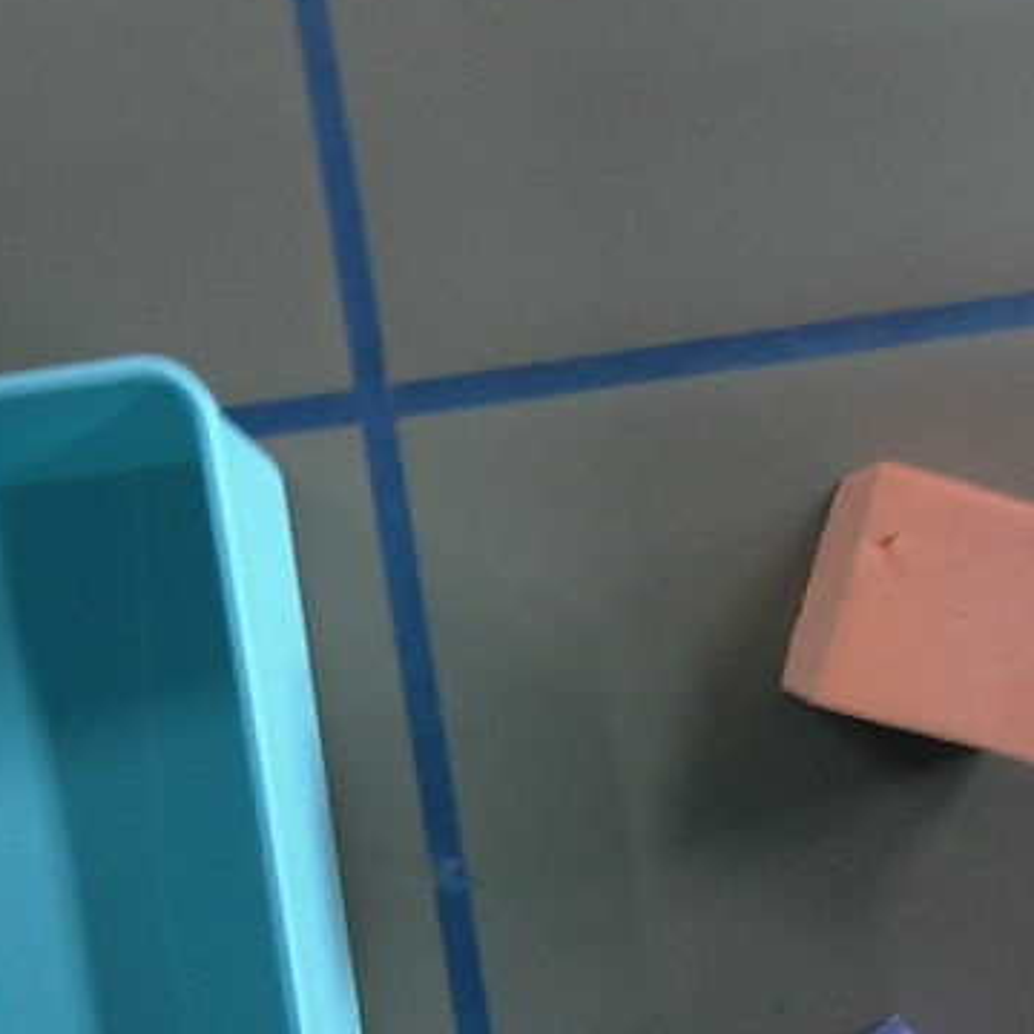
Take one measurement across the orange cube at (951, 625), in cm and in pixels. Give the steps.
Actual size: about 6.1 cm
Opposite edges: (920, 732), (992, 490)
Apparent size = sqrt((992 - 920)^2 + (732 - 490)^2) = 252 px
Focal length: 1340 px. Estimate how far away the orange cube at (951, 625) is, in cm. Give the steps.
Distance = focal length * actual size / apparent size = 1340 * 6.1 / 252 = 32.4 cm
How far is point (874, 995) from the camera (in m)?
0.39
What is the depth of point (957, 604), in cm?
32.1
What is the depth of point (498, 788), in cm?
38.2
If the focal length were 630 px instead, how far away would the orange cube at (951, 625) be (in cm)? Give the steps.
Distance = focal length * actual size / apparent size = 630 * 6.1 / 252 = 15.2 cm
